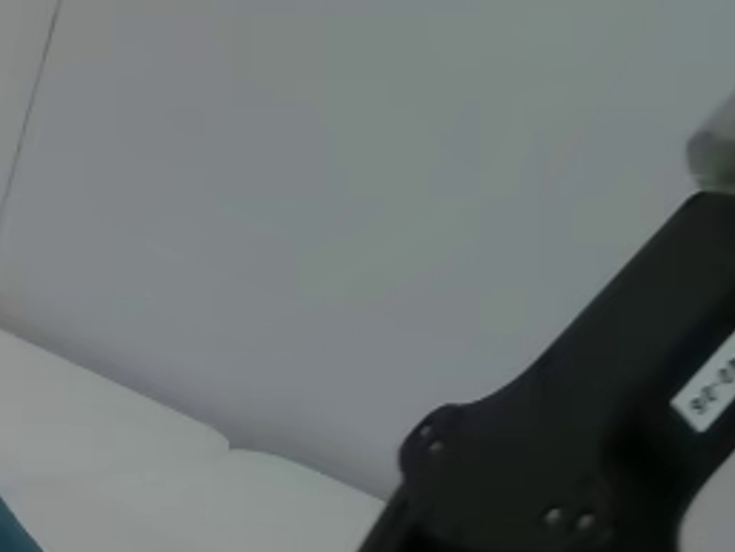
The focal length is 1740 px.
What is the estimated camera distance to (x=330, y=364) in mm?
864

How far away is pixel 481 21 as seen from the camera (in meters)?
0.826

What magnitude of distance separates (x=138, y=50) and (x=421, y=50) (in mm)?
164

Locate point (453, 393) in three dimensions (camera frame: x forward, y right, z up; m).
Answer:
(0.835, 0.041, -0.055)

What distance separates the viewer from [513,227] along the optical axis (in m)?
0.820

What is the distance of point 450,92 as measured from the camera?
83.3cm

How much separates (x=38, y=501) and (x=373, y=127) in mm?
264

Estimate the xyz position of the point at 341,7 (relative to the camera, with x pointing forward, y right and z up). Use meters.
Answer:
(0.858, -0.013, 0.134)

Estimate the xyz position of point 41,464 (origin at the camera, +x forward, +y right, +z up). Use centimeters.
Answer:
(73.9, -13.8, -8.0)

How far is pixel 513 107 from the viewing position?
2.688ft

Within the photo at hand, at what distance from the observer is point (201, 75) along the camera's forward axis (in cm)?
89.4

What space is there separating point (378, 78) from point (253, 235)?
10.5cm

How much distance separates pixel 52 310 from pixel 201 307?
0.094 meters

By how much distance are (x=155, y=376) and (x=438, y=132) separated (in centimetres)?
20.1

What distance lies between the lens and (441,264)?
0.837 meters

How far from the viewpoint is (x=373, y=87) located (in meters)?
0.851

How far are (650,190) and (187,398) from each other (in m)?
0.265

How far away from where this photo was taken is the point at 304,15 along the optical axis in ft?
2.847
